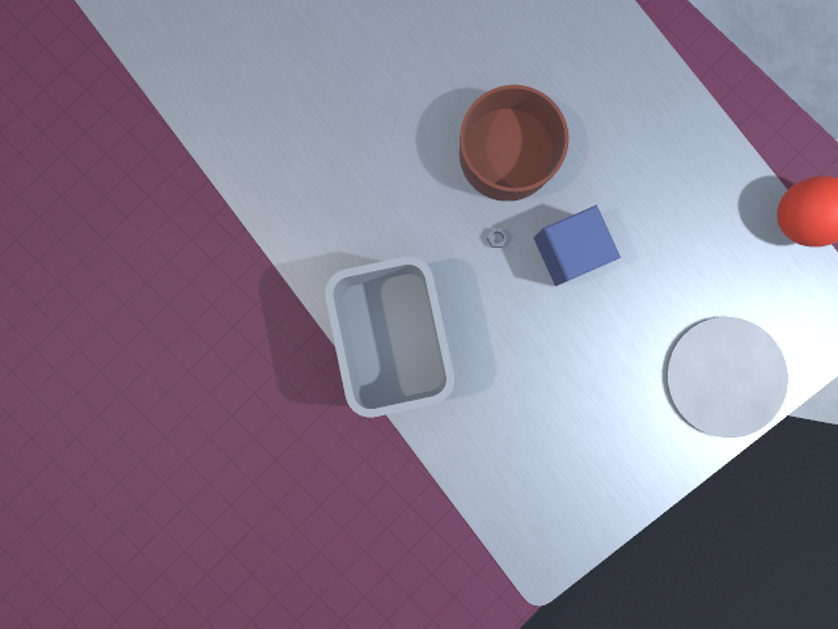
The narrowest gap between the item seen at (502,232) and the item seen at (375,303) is 5.1 cm.
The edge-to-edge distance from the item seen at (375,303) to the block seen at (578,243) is 8.2 cm.
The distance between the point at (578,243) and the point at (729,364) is 14.8 cm.
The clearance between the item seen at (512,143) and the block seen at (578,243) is 2.8 cm.
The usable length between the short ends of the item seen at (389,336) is 8.6 cm.
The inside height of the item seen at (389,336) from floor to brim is 5.0 cm.
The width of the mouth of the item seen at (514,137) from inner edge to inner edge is 6.9 cm.
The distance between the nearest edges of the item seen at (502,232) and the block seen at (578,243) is 1.9 cm.
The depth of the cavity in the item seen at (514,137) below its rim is 3.1 cm.
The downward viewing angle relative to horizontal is 87°.
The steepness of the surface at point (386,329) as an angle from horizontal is 0°.
